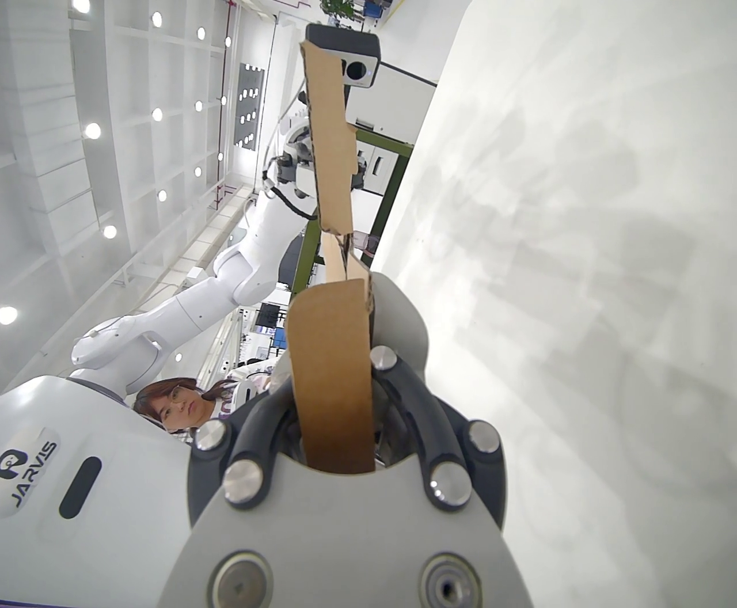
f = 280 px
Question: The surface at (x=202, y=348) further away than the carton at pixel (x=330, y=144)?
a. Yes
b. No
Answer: a. Yes

